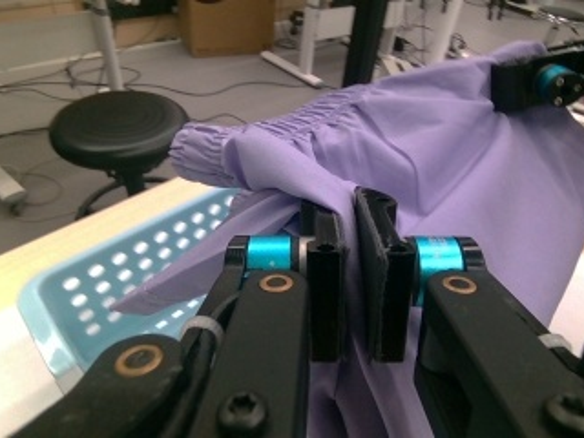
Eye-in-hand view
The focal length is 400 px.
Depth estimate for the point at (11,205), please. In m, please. Looks like 1.293 meters.
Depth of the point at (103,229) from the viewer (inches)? I'd estimate 15.3 inches.
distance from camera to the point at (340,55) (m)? About 2.615 meters from the camera.
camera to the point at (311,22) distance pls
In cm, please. That's 208.6 centimeters.
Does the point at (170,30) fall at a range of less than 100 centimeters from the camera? No.
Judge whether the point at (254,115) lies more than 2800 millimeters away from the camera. No.
